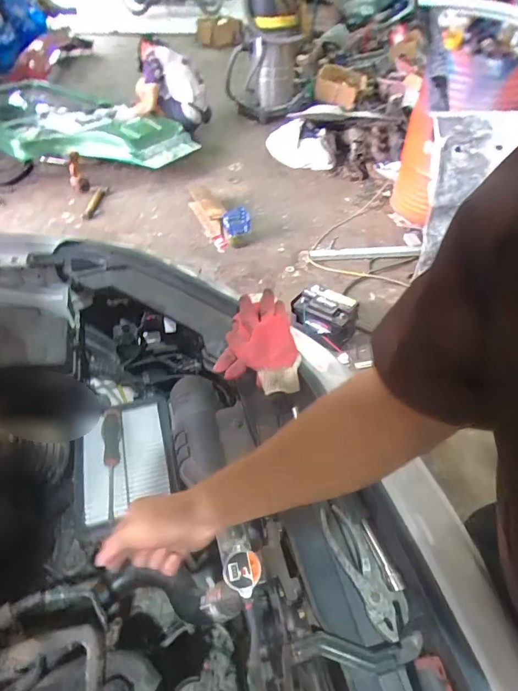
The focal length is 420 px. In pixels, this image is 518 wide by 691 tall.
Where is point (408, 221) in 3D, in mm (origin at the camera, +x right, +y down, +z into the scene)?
(871, -717, 2436)

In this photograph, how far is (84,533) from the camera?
0.657m

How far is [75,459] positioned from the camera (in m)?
0.721

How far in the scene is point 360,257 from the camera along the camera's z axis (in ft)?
7.833

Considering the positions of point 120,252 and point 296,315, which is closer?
point 120,252

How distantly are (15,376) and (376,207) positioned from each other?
8.327ft

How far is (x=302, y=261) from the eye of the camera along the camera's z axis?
232.5cm

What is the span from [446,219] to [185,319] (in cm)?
171.7

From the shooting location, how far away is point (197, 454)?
0.609m

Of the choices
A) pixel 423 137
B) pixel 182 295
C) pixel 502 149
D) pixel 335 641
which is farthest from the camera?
pixel 423 137

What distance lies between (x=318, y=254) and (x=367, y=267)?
0.914ft

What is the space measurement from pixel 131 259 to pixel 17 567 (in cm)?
57.0

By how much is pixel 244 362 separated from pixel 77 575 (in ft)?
1.393

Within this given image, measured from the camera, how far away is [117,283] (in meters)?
0.801

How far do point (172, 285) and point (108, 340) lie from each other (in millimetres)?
355

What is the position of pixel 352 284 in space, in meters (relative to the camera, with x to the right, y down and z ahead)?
(0.495, -0.324, 2.215)

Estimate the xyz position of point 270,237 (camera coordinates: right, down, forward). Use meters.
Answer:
(0.070, -0.644, 2.500)

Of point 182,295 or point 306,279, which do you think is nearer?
point 182,295

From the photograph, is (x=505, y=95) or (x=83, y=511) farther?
(x=505, y=95)

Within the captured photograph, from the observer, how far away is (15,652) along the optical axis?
453 millimetres

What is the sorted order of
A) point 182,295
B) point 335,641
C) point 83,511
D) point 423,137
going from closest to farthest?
point 335,641, point 83,511, point 182,295, point 423,137

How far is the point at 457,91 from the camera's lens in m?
1.883

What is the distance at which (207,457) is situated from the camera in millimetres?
601
